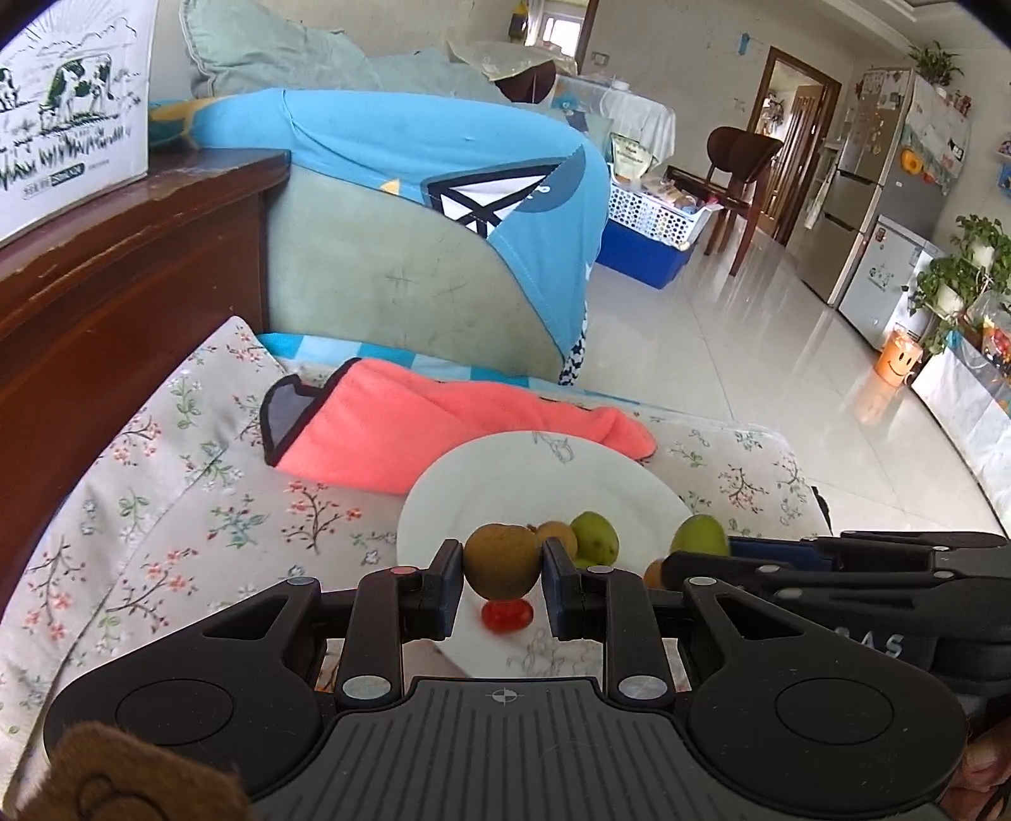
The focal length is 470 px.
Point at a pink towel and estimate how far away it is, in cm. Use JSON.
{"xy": [373, 429], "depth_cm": 30.9}
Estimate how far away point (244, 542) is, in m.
0.247
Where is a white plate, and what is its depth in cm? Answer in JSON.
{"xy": [528, 477], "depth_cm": 32.4}
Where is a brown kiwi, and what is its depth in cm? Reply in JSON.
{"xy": [500, 554], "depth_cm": 13.8}
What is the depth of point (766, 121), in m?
3.485
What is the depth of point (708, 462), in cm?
40.1
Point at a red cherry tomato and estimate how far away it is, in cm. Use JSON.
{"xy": [503, 617], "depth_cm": 23.0}
